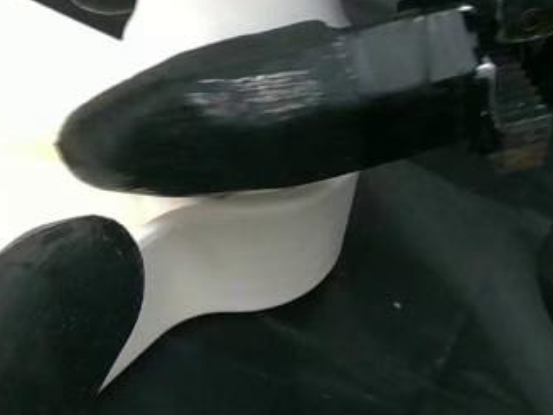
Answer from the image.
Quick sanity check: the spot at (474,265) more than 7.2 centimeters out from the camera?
yes
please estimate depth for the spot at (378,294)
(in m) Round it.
0.17 meters
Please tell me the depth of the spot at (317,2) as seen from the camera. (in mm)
118 millimeters
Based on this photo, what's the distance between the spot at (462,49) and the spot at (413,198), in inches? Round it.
4 inches
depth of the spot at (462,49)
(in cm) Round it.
10 centimeters
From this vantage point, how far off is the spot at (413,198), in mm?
187 millimeters
